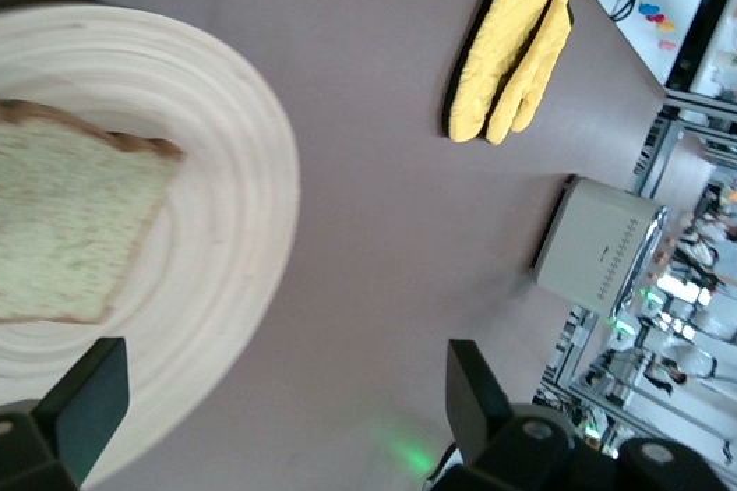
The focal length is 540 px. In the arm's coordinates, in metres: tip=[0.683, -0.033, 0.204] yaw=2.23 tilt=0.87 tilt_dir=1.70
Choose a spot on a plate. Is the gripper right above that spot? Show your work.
Plate: pixel (138, 73)
Where the gripper would land: (57, 186)
Gap right in the picture ~ 0.056 m
Gap up in the picture ~ 0.044 m
Picture right, in the arm's axes = (cos(yaw), sin(yaw)) = (cos(2.23), sin(2.23)) = (-0.612, 0.790)
Picture up, in the arm's axes = (-sin(yaw), cos(yaw)) = (-0.790, -0.612)
Move = gap right * picture right + gap up * picture up = 0.056 * (-0.612, 0.790) + 0.044 * (-0.790, -0.612) = (-0.069, 0.017) m
Target = tip + move = (0.683, -0.033) + (-0.069, 0.017) = (0.614, -0.016) m
Length of the move = sqrt((-0.069)**2 + 0.017**2) = 0.071 m
Lined up (within 0.02 m)? 0.071 >= 0.02, so no
